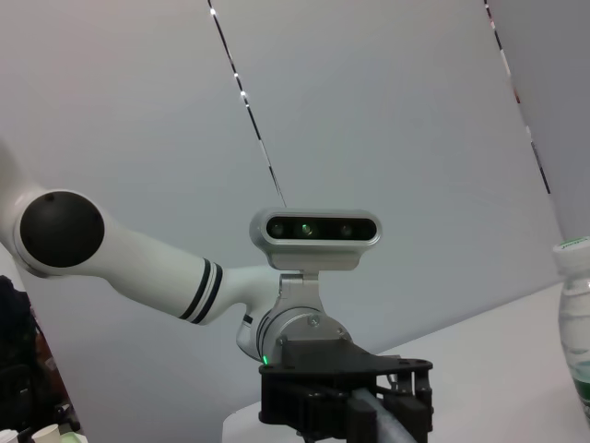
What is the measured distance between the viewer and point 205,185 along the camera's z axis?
0.82 metres

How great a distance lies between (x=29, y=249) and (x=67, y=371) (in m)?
0.43

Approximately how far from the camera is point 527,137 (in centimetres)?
88.2

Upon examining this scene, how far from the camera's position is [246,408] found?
0.82 m

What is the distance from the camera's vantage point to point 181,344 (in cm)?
82.2

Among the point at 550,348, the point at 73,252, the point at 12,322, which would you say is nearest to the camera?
the point at 73,252

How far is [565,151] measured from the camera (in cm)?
81.5

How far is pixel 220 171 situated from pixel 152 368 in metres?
0.30

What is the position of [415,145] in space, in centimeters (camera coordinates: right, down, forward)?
(17.5, -11.9, 85.8)

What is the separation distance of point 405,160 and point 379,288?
0.659 feet

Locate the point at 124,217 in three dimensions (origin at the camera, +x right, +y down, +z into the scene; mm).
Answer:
(-254, -8, 806)

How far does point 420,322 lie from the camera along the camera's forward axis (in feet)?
2.85

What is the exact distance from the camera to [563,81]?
2.503 ft

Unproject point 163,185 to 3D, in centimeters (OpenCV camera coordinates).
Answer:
(-20.0, -5.3, 81.1)

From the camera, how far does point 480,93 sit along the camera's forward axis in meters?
0.87

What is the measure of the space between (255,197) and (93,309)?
28.2 centimetres

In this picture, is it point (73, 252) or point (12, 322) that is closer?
point (73, 252)

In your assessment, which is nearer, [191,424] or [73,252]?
[73,252]

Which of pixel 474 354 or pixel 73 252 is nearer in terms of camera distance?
pixel 73 252

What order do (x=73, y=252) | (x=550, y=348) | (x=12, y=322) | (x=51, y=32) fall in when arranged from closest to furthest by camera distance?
(x=73, y=252) → (x=550, y=348) → (x=51, y=32) → (x=12, y=322)

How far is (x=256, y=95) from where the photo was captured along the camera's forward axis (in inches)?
32.44

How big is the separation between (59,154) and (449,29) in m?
0.60

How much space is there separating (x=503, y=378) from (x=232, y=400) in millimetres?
394
